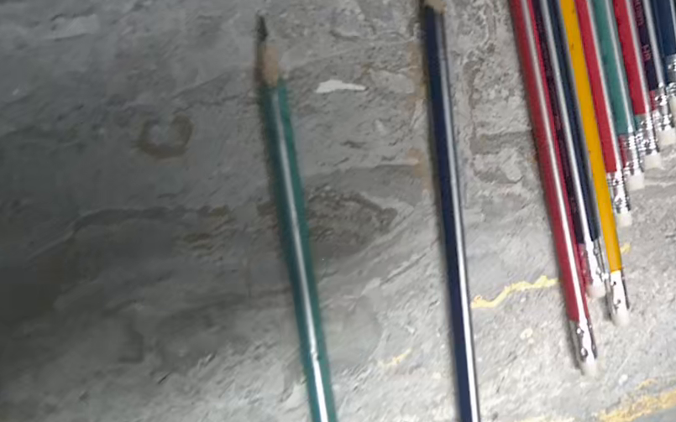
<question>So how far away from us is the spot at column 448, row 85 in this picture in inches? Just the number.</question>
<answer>7.2</answer>
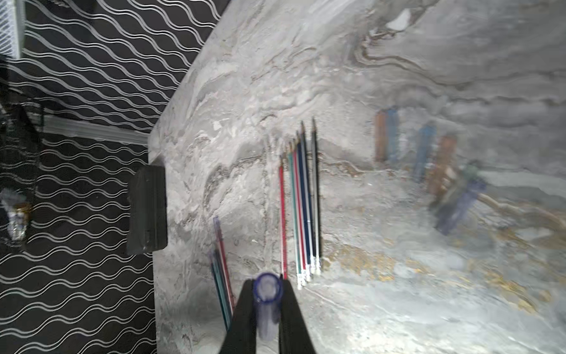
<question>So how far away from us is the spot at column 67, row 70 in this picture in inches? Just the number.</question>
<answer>21.3</answer>
